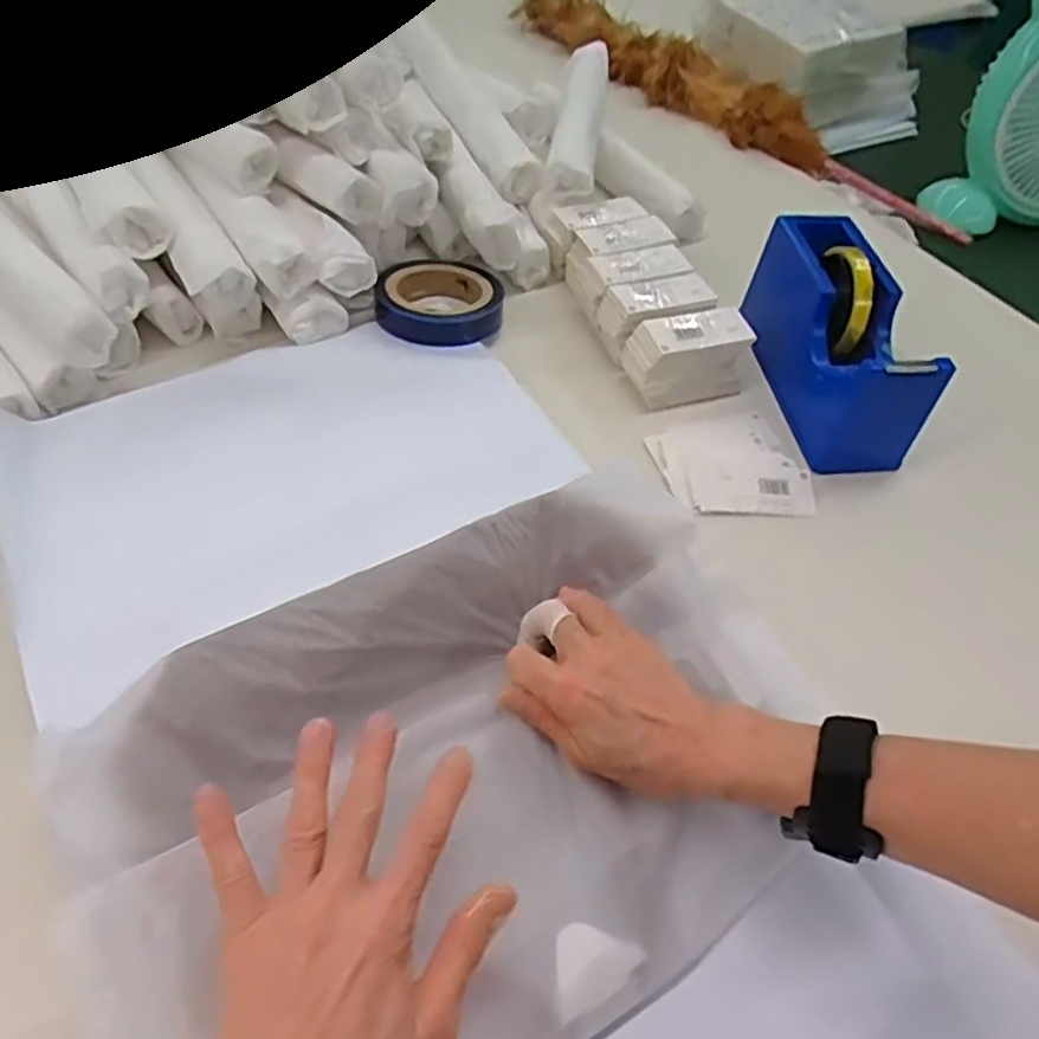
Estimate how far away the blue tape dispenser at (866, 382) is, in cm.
63.2
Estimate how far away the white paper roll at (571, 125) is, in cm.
82.6
